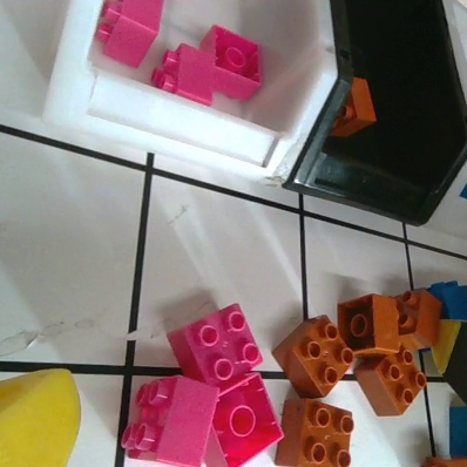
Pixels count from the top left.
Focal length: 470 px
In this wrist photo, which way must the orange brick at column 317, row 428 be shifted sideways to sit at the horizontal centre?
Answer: left
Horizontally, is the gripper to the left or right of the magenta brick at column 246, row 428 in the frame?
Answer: right
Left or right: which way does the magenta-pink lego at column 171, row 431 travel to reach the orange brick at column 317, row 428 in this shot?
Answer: right
